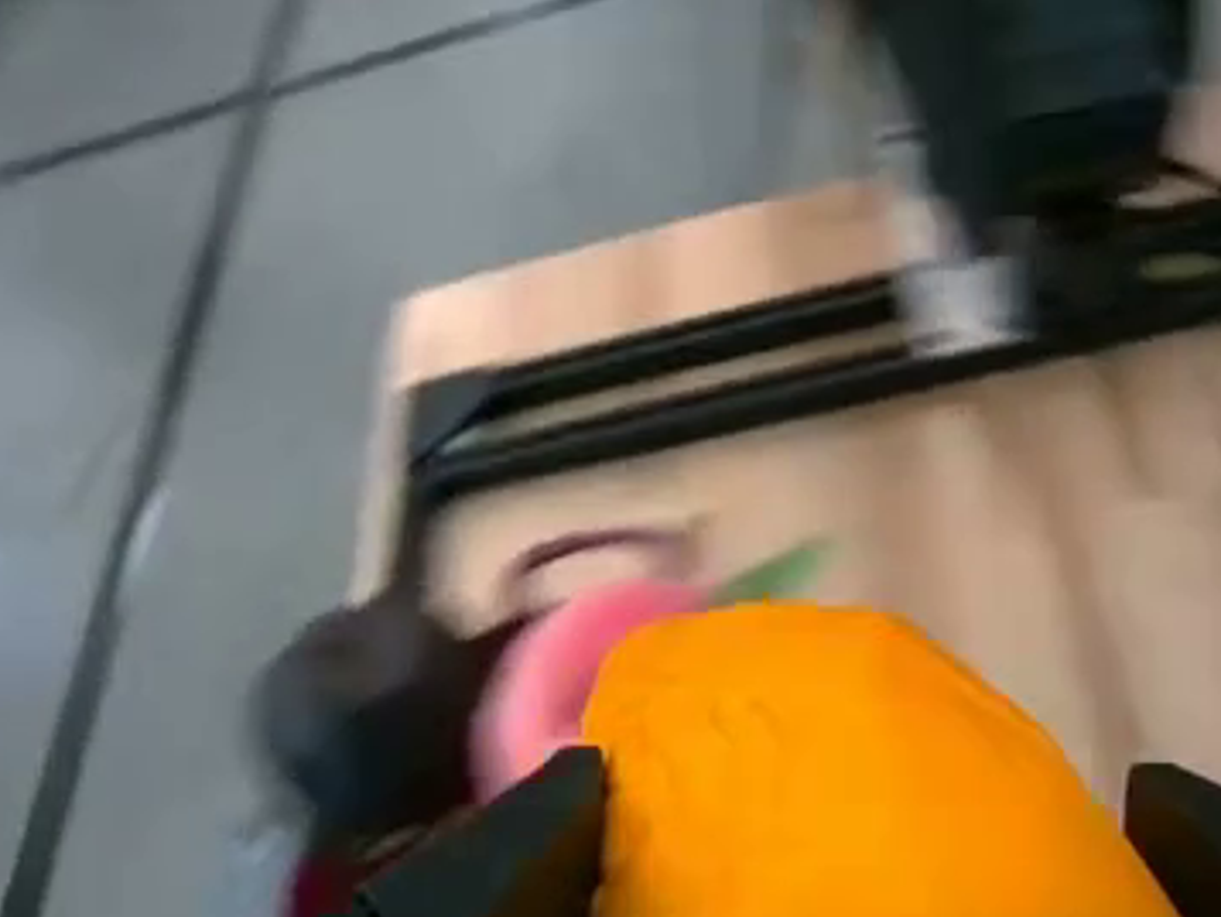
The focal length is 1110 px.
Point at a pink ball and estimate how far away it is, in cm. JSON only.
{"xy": [552, 668], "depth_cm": 24.1}
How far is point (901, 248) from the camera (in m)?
0.619
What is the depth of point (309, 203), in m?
2.339
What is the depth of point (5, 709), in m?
1.812
